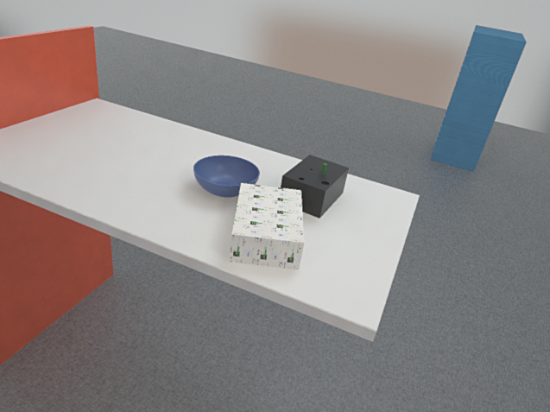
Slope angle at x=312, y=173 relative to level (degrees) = 0
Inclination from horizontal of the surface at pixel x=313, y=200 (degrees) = 90
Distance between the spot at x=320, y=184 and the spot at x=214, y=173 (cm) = 29.8
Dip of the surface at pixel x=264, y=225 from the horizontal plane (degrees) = 0
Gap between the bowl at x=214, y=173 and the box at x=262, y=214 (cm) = 0.7
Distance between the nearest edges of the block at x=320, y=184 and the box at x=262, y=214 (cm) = 2.1
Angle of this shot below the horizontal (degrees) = 31
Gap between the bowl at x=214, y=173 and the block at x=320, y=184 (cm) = 5.9
